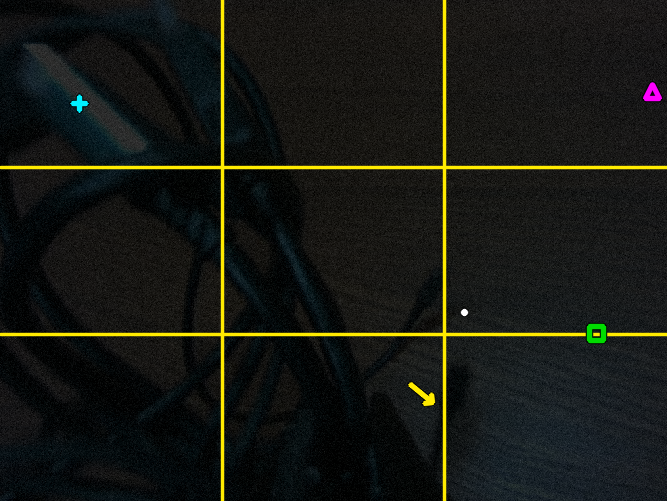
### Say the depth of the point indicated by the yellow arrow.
approx. 269 mm

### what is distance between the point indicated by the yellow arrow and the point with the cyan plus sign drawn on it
approx. 238 mm

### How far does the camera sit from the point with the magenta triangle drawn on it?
approx. 342 mm

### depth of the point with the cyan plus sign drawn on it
approx. 103 mm

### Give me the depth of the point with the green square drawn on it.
approx. 260 mm

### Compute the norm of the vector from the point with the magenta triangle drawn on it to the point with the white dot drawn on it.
approx. 243 mm

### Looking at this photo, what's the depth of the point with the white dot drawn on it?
approx. 294 mm

